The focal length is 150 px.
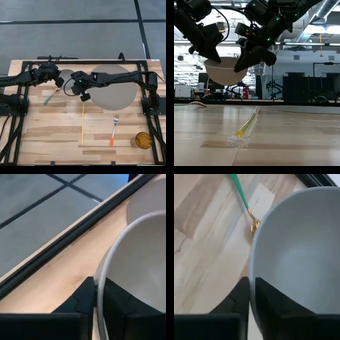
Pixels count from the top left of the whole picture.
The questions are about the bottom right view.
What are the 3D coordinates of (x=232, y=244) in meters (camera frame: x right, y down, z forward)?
(-0.039, -0.020, 0.240)

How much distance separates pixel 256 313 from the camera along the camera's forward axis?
9.3 cm

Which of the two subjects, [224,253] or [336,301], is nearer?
[336,301]

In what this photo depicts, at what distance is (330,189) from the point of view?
0.136 metres

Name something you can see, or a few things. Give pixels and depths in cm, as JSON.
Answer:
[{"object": "green-handled spoon", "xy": [242, 195], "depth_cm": 26.7}]

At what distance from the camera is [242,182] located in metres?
0.280

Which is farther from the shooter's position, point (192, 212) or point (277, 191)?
point (277, 191)

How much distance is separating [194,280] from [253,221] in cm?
14.7

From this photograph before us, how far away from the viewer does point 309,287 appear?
154 millimetres

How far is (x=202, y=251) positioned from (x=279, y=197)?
0.695ft

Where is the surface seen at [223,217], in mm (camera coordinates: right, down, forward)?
(-55, -64, 240)

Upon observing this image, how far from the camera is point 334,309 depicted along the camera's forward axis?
6.17 inches

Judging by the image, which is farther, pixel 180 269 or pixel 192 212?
pixel 192 212

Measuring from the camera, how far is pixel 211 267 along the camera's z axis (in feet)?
0.694

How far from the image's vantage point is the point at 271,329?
7.0cm

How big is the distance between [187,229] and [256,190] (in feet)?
0.531

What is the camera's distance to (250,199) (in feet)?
0.928

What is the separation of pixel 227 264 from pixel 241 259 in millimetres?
26
